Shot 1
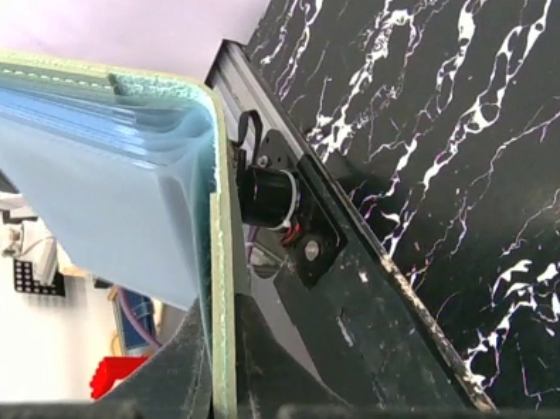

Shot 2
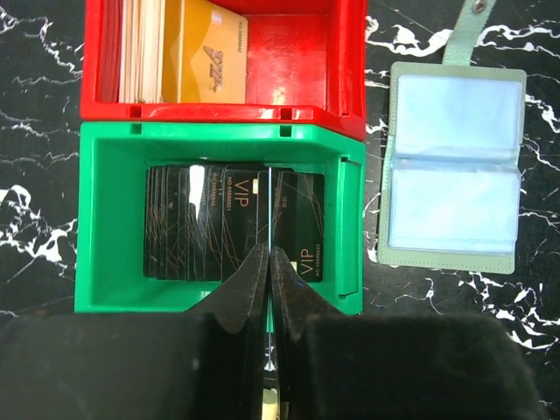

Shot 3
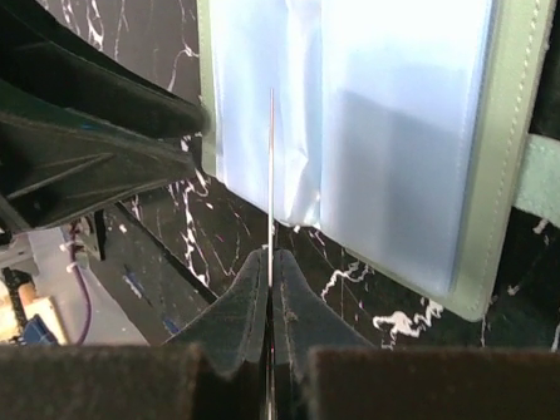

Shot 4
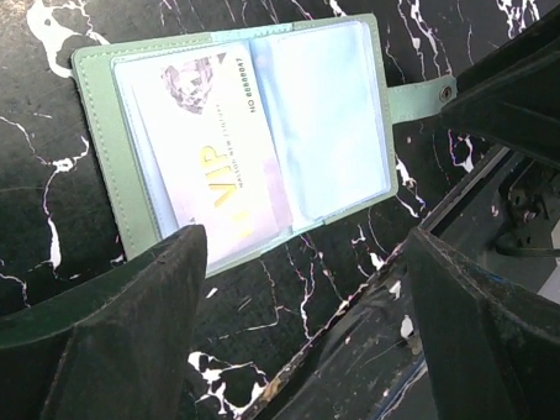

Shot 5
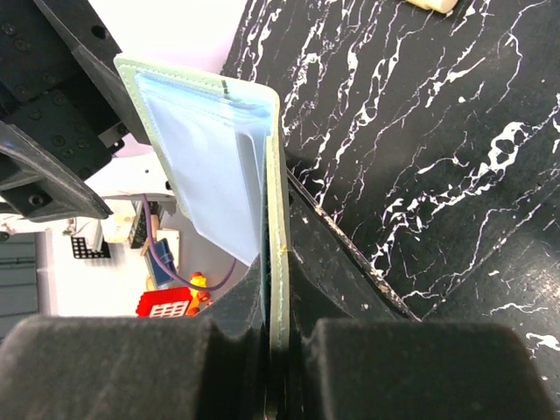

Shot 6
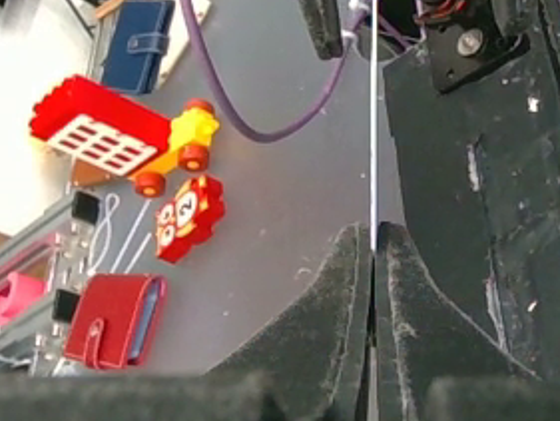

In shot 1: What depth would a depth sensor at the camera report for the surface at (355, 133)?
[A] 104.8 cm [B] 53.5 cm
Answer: [B] 53.5 cm
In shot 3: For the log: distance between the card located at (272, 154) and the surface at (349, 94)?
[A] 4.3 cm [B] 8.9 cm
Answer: [A] 4.3 cm
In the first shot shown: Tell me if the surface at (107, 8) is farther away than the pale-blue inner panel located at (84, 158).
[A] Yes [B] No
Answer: [A] Yes
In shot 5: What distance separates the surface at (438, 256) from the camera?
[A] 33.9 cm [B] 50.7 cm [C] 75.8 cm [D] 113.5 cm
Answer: [A] 33.9 cm
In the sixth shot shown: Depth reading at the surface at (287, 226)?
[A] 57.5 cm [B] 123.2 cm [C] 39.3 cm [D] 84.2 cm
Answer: [A] 57.5 cm
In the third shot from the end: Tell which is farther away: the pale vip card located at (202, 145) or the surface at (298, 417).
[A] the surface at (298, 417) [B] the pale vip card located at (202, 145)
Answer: [A] the surface at (298, 417)
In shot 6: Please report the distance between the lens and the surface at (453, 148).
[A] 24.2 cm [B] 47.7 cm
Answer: [B] 47.7 cm
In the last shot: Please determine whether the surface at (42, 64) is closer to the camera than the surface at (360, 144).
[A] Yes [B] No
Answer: [B] No
